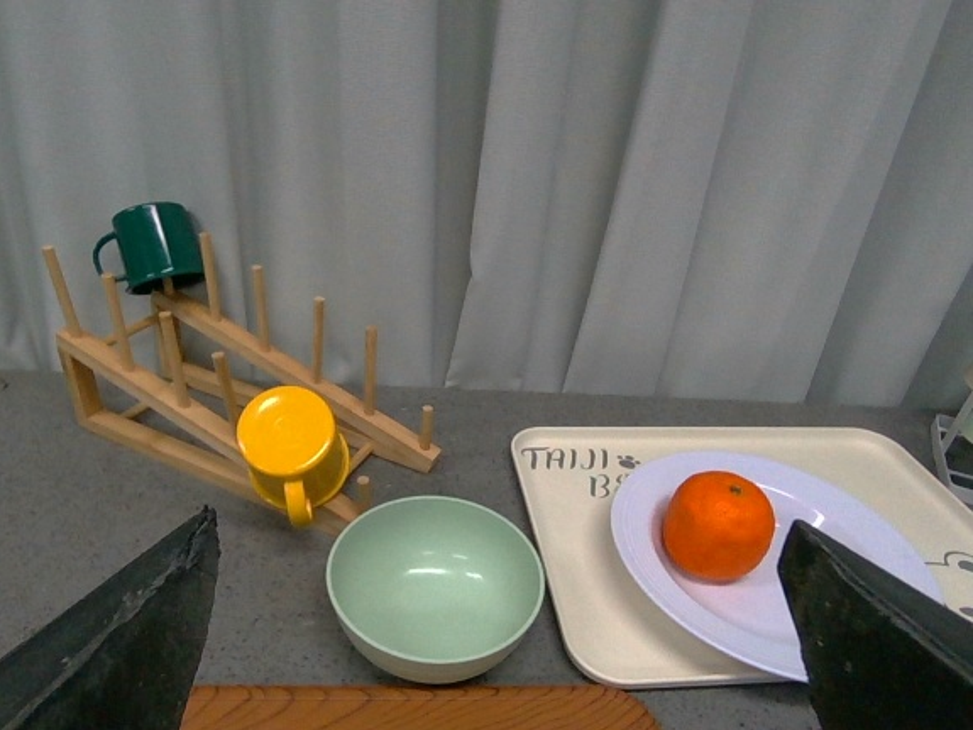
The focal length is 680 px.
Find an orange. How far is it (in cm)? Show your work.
Position in the image: (720, 524)
Edge pixels: (701, 578), (736, 474)
Size in the image = √((736 − 701)² + (578 − 474)²) = 110 px
Real size ≈ 7.9 cm
Depth = focal length × real size ÷ size in the image = 680 × 7.9 ÷ 110 = 48.8 cm
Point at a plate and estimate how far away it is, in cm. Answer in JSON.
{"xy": [742, 617], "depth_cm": 47.3}
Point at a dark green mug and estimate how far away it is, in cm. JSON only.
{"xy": [154, 236], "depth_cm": 60.8}
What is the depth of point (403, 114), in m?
0.57
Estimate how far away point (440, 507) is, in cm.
47.7
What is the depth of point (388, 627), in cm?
44.2
